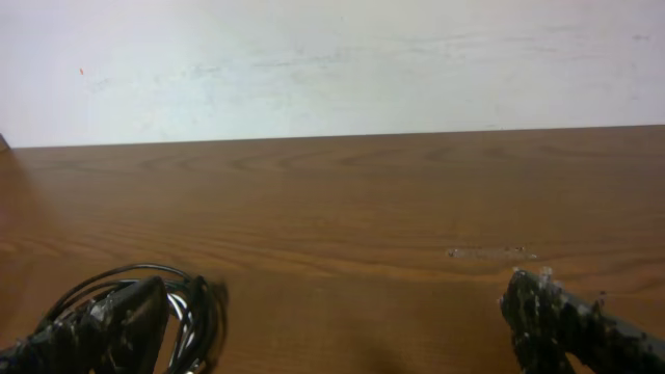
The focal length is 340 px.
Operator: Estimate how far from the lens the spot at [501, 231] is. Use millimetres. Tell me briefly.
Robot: The spot at [501, 231] sits 353 mm from the camera.
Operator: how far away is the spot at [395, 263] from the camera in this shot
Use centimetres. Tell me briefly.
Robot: The distance between the lens and the spot at [395, 263] is 33.4 cm.
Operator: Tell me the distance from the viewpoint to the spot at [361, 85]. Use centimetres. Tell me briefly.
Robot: The spot at [361, 85] has a depth from the camera of 58.0 cm.
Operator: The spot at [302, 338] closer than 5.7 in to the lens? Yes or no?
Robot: No
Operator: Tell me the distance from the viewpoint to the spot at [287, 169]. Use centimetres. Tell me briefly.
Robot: The camera is separated from the spot at [287, 169] by 53.6 cm.
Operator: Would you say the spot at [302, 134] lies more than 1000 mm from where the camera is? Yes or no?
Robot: No
